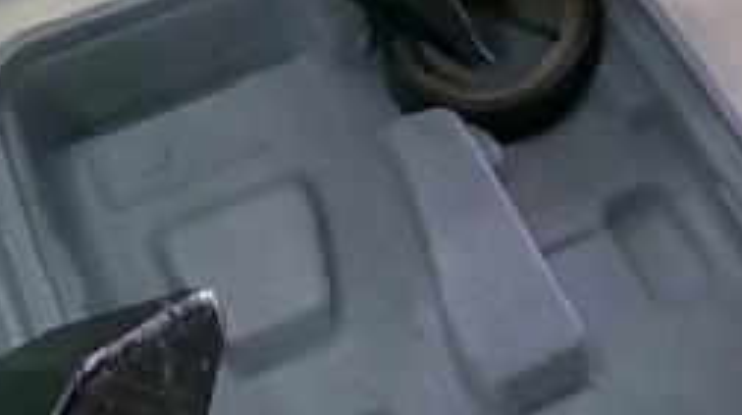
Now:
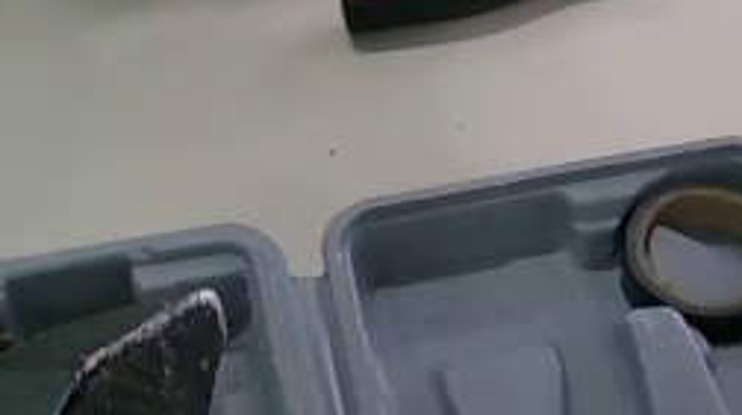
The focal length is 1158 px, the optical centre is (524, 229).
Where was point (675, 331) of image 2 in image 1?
[452, 138]
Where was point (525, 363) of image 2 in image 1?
[270, 210]
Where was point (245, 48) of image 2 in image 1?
out of view
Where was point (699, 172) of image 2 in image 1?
out of view
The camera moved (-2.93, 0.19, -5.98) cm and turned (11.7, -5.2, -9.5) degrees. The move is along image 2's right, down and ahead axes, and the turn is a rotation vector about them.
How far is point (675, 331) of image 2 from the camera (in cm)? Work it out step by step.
Match in image 1: (452, 138)
Lens distortion: small
Without the rotation = (452, 138) rotated by (-11.7, 5.2, 9.5) degrees = (553, 373)
Disparity in x = 553 - 675 = -122 px
Pixels from centre = 553 - 524 = 29 px
Depth = (focal length * move right - pixels from centre * move ahead) / disparity = (1158 * (-2.93) - 29 * (-5.98)) / (-122) = (-3392.94 - (-173.42)) / (-122) = -3219.52 / (-122) = 26.4 cm
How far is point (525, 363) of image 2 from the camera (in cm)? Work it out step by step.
Match in image 1: (270, 210)
Lens distortion: small
Without the rotation = (270, 210) rotated by (-11.7, 5.2, 9.5) degrees = (362, 413)
Disparity in x = 362 - 525 = -163 px
Pixels from centre = 362 - 524 = -162 px
Depth = (focal length * move right - pixels from centre * move ahead) / disparity = (1158 * (-2.93) - (-162) * (-5.98)) / (-163) = (-3392.94 - 968.76) / (-163) = -4361.7 / (-163) = 26.8 cm
